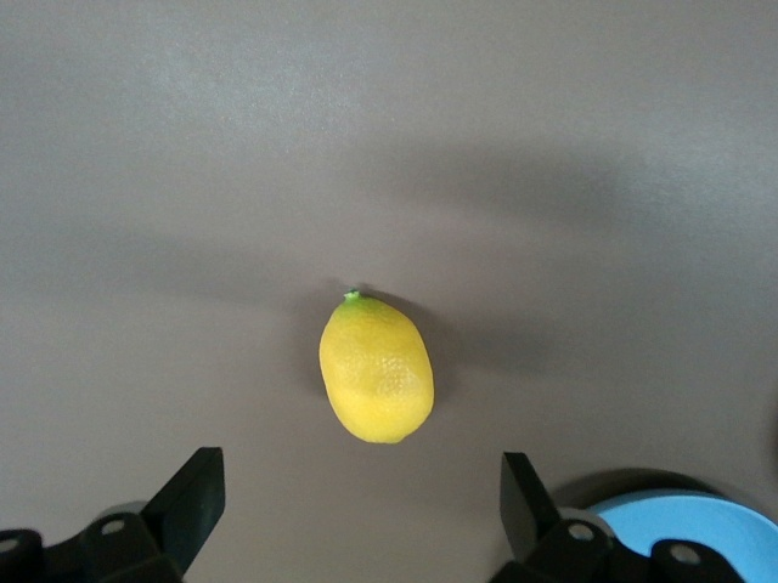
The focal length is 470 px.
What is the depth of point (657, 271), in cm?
28.3
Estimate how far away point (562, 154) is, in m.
0.26
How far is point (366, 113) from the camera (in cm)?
25.9
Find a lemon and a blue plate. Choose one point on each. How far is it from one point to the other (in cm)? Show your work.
Lemon: pixel (376, 371), depth ≈ 25.0 cm
Blue plate: pixel (693, 524), depth ≈ 33.4 cm
Gap across the image ≈ 25.6 cm
Depth gap = 33.4 - 25.0 = 8.4 cm
Straight-line distance = sqrt(gap across the image^2 + depth gap^2) = sqrt(25.6^2 + 8.4^2) = 26.9 cm
